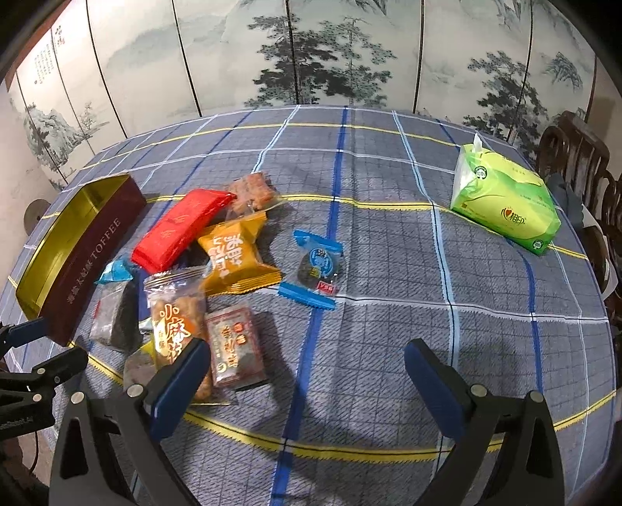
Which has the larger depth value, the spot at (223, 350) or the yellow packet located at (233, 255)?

yellow packet located at (233, 255)

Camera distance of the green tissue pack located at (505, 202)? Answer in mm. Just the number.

170

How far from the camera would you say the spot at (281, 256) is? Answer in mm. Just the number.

200

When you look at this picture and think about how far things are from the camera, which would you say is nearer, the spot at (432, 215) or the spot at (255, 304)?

spot at (255, 304)

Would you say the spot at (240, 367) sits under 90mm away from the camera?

no

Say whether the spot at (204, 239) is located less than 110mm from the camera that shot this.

no

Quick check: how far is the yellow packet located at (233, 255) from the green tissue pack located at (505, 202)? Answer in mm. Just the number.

259

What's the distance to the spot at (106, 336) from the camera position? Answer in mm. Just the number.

135

